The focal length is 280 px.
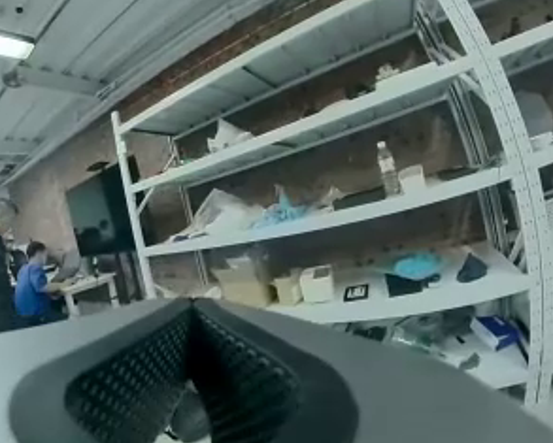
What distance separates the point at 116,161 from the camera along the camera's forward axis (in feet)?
8.356

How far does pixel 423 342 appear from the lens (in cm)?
141.3

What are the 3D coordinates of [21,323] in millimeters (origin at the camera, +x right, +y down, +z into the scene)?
(-2030, 989, 1795)

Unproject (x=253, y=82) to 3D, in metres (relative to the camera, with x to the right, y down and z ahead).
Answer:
(-0.104, -0.806, 1.544)

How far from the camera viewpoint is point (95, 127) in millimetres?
2621

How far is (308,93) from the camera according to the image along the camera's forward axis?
172.5cm

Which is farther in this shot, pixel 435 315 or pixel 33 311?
pixel 33 311

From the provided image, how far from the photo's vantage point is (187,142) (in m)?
2.151

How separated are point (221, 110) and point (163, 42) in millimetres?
1043

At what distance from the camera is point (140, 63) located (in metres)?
2.090

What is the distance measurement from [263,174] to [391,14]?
1233mm

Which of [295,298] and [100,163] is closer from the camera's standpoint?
[295,298]

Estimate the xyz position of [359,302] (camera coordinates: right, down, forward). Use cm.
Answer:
(36.5, 35.4, 129.7)

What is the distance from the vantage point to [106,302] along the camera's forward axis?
2.842 m

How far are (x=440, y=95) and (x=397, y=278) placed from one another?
959mm

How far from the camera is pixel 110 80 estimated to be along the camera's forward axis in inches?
97.23

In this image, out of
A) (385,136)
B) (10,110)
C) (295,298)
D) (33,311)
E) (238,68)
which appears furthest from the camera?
(10,110)

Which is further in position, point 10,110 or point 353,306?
point 10,110

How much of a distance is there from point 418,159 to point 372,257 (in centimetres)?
62.2

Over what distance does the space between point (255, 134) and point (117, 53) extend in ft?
5.472

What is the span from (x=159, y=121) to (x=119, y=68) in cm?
140.9

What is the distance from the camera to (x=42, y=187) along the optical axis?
3381mm

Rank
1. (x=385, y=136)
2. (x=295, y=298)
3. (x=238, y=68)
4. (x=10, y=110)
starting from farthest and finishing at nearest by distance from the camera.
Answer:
(x=10, y=110) → (x=385, y=136) → (x=295, y=298) → (x=238, y=68)
